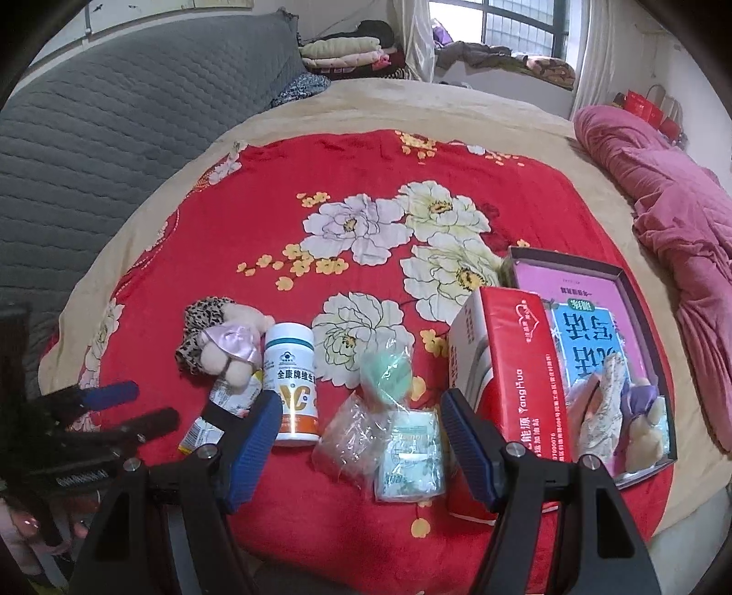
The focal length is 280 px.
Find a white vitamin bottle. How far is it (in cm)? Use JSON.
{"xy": [293, 389], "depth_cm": 22.1}
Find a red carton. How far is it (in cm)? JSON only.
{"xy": [526, 366], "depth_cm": 17.4}
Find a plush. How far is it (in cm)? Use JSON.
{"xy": [234, 353], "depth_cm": 22.1}
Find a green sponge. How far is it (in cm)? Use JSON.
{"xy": [387, 373], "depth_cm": 21.0}
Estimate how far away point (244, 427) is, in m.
0.088
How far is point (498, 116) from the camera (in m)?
0.803
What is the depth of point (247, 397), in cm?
23.5
